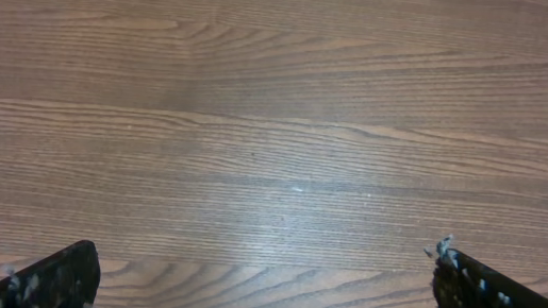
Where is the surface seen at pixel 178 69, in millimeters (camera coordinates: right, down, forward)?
(-113, -100, 404)

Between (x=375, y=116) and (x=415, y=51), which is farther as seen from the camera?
(x=415, y=51)

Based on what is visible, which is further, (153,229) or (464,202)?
(464,202)

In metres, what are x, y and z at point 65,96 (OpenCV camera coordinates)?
(-0.232, -0.065, 0.378)

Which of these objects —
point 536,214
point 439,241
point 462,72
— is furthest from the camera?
point 462,72

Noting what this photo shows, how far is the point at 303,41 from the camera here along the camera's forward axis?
43.6 centimetres

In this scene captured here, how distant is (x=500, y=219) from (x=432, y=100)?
158 mm

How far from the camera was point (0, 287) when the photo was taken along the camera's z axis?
66mm

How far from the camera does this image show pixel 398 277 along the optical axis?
0.362 m

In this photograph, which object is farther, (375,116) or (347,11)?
(347,11)

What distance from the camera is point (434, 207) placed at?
38.9 centimetres

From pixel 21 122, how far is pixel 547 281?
593 millimetres

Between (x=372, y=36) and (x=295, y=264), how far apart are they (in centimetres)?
30.4

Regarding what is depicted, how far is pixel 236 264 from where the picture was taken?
0.347m

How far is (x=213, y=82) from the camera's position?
15.91 inches

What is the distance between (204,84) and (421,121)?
265 millimetres

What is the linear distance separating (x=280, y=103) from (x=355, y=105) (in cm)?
9.2

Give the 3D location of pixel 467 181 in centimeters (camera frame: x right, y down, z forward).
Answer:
(22.6, 3.1, 40.4)

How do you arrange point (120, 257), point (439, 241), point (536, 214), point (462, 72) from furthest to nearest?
point (462, 72) → point (536, 214) → point (439, 241) → point (120, 257)

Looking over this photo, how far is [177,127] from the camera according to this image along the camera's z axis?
1.253 ft

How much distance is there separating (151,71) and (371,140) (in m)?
0.270

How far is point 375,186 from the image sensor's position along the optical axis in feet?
1.275

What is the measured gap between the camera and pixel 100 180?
0.356m
